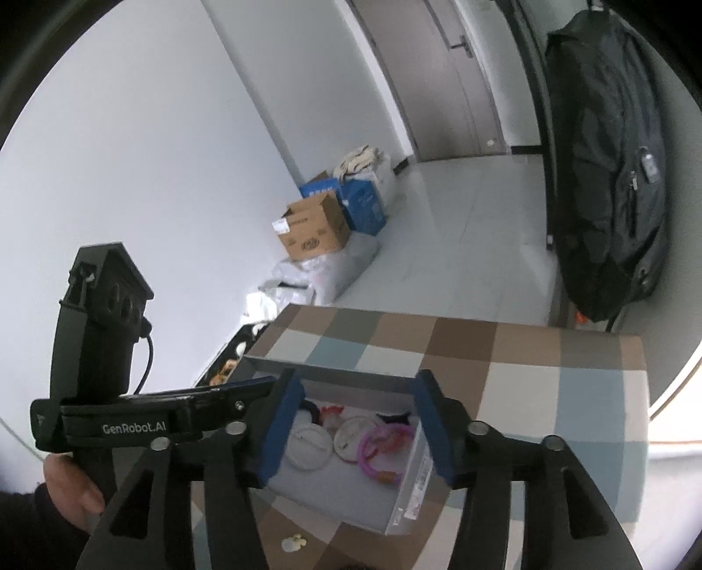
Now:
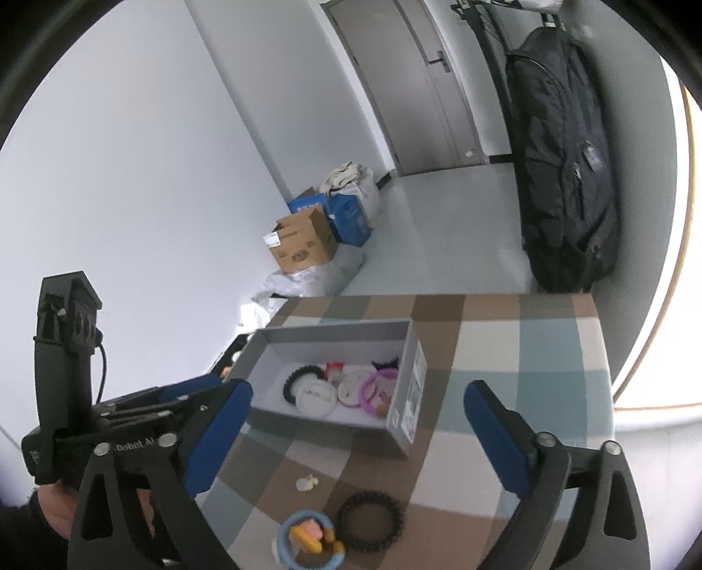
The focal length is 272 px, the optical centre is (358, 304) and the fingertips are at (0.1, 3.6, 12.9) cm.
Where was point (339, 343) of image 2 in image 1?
[339, 386]
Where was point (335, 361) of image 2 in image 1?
[333, 405]
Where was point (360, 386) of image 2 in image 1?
[360, 439]
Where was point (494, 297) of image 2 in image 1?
[531, 329]
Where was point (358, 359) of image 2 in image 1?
[361, 404]
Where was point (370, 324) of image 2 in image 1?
[377, 373]
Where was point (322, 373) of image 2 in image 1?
[318, 413]
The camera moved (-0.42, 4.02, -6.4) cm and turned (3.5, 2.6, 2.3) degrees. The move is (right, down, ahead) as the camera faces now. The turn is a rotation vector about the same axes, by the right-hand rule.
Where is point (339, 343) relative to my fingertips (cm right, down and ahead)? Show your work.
In image 1: (339, 386)
Lens distortion: small
Without the rotation = (339, 386) rotated by (-3.5, -2.6, -2.3) degrees = (330, 406)
Disparity in y = 406 - 343 = 63 px
Pixels from centre = 406 - 304 = 102 px
Depth = (focal length * move down - pixels from centre * move ahead) / disparity = (272 * 4.02 - 102 * (-6.4)) / 63 = (1093.44 - (-652.8)) / 63 = 1746.24 / 63 = 27.7 cm
Right of the camera = (x - centre x) * depth / focal length = (339 - 358) * 27.7 / 272 = -1.9 cm
Down from the camera = (y - centre y) * depth / focal length = (343 - 304) * 27.7 / 272 = 4.0 cm
From the fingertips = (right, down, depth) - fingertips = (-1.9, 4.0, 27.7) - (0.1, 3.6, 12.9) = (-2.0, 0.4, 14.8) cm
Between the fingers? no
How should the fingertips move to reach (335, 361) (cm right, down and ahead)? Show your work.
In image 1: (333, 405)
Lens distortion: small
Without the rotation = (333, 405) rotated by (-3.5, -2.6, -2.3) degrees = (324, 426)
Disparity in y = 426 - 361 = 65 px
Pixels from centre = 426 - 304 = 122 px
Depth = (focal length * move down - pixels from centre * move ahead) / disparity = (272 * 4.02 - 122 * (-6.4)) / 65 = (1093.44 - (-780.8)) / 65 = 1874.24 / 65 = 28.8 cm
Right of the camera = (x - centre x) * depth / focal length = (335 - 358) * 28.8 / 272 = -2.4 cm
Down from the camera = (y - centre y) * depth / focal length = (361 - 304) * 28.8 / 272 = 6.0 cm
From the fingertips = (right, down, depth) - fingertips = (-2.4, 6.0, 28.8) - (0.1, 3.6, 12.9) = (-2.5, 2.4, 15.9) cm
Between the fingers? no
